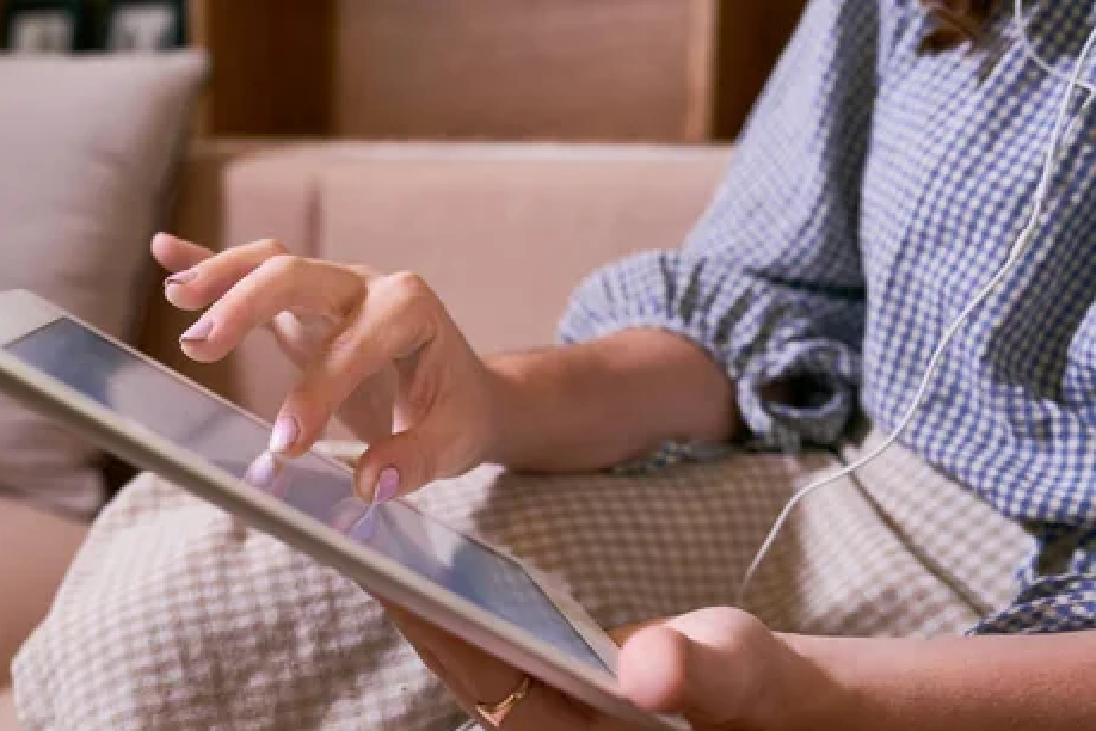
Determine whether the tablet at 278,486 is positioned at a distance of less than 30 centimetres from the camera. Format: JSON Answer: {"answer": false}
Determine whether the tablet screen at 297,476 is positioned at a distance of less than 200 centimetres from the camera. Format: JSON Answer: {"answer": true}
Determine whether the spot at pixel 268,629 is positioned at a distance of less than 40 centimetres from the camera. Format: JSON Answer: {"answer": false}
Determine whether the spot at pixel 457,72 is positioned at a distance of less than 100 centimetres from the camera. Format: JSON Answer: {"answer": false}
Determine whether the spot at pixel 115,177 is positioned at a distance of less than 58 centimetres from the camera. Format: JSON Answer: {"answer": false}
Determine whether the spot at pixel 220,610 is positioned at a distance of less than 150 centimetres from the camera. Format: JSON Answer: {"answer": true}
